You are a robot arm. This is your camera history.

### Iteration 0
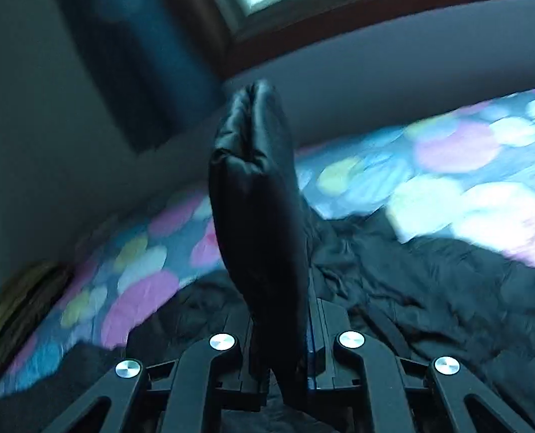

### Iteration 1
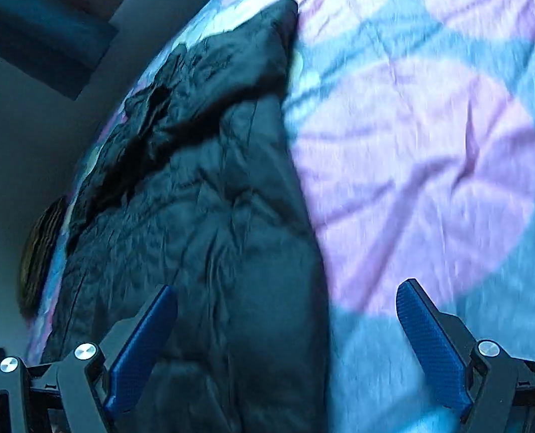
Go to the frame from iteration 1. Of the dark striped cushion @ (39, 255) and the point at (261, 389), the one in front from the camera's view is the point at (261, 389).
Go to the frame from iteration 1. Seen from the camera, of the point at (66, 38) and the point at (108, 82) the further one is the point at (108, 82).
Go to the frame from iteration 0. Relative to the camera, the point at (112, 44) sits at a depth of 0.514 metres.
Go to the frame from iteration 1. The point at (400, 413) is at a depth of 0.089 metres.
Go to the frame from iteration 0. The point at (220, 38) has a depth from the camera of 0.621 metres.
